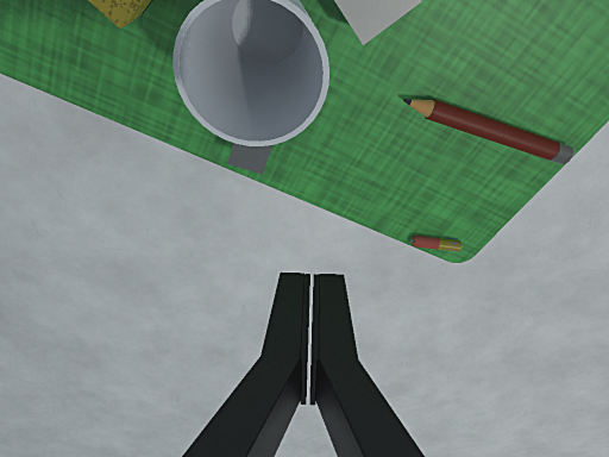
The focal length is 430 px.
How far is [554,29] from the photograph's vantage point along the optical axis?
0.929ft

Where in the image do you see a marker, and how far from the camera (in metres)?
(493, 130), 0.312 metres

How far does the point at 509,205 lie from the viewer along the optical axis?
370mm

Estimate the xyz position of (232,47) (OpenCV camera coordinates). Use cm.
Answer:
(-4.7, -11.8, 27.8)

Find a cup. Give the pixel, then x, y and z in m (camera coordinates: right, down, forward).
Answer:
[251, 69], at (-0.035, -0.105, 0.283)

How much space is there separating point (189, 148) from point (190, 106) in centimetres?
12.9

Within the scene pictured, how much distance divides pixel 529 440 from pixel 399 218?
1.535 feet

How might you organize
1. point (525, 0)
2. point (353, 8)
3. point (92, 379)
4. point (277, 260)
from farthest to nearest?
point (92, 379) > point (277, 260) > point (525, 0) > point (353, 8)

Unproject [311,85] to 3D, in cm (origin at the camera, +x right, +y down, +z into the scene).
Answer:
(0.4, -7.8, 23.2)

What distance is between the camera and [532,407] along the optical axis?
0.567 metres

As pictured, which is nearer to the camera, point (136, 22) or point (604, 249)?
point (136, 22)

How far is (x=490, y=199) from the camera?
36.6cm

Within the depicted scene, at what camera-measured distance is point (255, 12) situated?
0.903ft

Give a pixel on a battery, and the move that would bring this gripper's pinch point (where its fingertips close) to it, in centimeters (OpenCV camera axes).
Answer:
(435, 243), offset (11.6, -0.4, 27.5)

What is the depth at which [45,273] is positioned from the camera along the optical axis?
1.397 feet

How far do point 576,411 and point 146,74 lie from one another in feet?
2.130

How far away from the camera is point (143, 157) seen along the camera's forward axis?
13.60 inches

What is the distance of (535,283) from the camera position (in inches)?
16.83

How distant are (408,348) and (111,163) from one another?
0.366m

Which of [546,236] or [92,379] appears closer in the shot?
[546,236]
